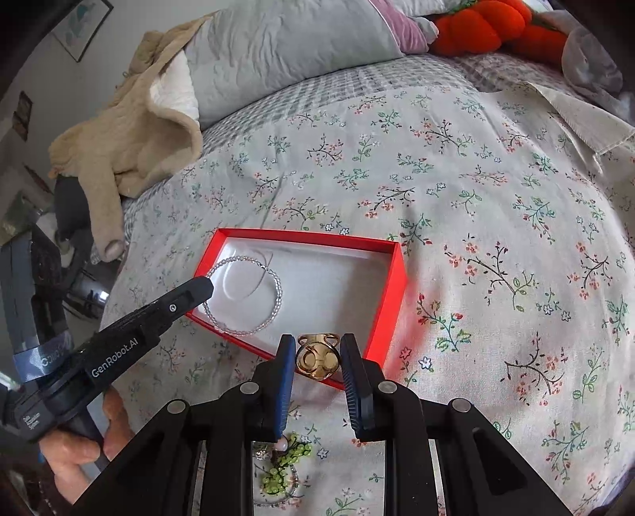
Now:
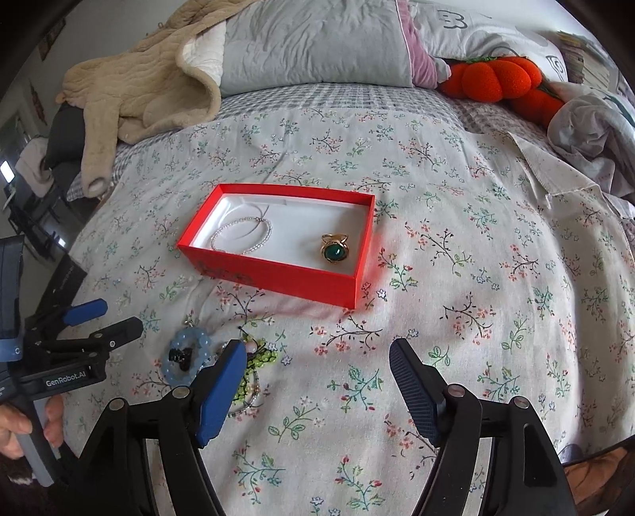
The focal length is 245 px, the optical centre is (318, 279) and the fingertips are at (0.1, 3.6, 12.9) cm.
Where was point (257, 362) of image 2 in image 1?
[290, 459]
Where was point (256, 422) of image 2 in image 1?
[300, 512]
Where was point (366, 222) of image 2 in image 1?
[387, 273]
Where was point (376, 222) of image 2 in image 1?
[406, 253]
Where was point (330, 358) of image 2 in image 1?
[369, 450]
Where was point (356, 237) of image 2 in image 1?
[377, 298]
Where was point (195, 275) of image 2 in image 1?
[213, 355]
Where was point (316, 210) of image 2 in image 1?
[325, 257]
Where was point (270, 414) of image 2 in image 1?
[312, 506]
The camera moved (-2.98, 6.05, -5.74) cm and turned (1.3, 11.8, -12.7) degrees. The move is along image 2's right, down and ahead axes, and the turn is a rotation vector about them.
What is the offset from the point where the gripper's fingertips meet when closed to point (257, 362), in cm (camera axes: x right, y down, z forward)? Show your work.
In image 1: (290, 459)
Lens distortion: too large to triangulate
Depth by eye ≈ 19.3 cm
Right of the camera ≈ -5.1 cm
Down from the camera ≈ 6.9 cm
Offset = (right, down, depth) - fingertips = (-5.1, 6.9, 19.3) - (0.1, 3.6, 12.9) = (-5.2, 3.3, 6.4) cm
Between the fingers? no
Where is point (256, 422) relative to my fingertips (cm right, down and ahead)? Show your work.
In image 1: (300, 512)
Lens distortion: too large to triangulate
Depth by eye ≈ 17.2 cm
Right of the camera ≈ -5.1 cm
Down from the camera ≈ 11.7 cm
Offset = (right, down, depth) - fingertips = (-5.1, 11.7, 17.2) - (0.1, 3.6, 12.9) = (-5.2, 8.1, 4.3) cm
Between the fingers? no
